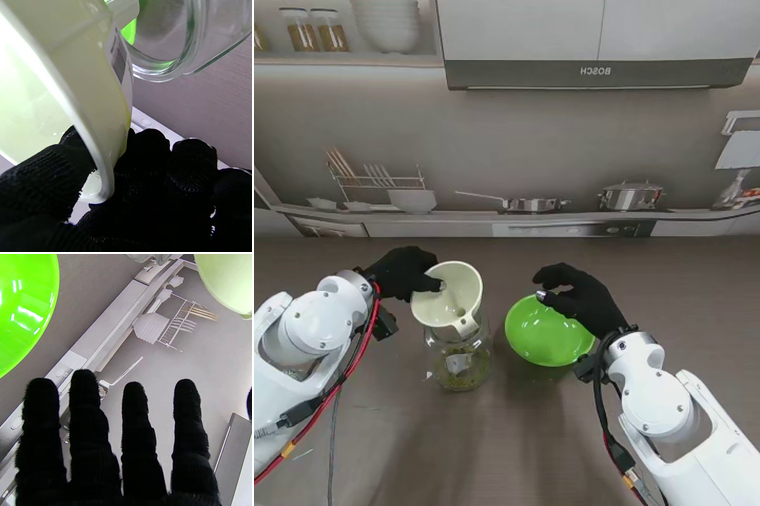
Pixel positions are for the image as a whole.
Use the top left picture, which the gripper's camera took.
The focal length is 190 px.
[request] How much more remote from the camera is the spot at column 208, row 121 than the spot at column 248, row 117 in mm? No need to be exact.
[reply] 79 mm.
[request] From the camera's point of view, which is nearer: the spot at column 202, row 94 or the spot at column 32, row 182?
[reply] The spot at column 32, row 182.
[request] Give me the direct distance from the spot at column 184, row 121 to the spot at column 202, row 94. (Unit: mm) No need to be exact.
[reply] 115 mm.
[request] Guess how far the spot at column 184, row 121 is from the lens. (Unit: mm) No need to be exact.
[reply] 427 mm.
